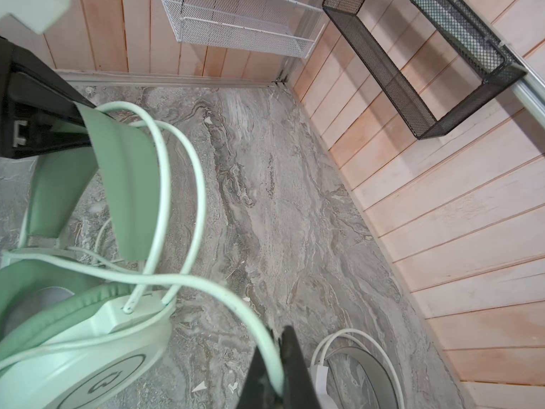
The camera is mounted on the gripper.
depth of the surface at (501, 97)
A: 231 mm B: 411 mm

B: 411 mm

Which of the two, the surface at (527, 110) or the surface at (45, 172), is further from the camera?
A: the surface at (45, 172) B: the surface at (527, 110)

B: the surface at (527, 110)

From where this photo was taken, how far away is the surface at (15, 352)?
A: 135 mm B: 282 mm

A: 135 mm

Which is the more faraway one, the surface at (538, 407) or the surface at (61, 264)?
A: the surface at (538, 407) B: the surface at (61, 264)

A: the surface at (538, 407)

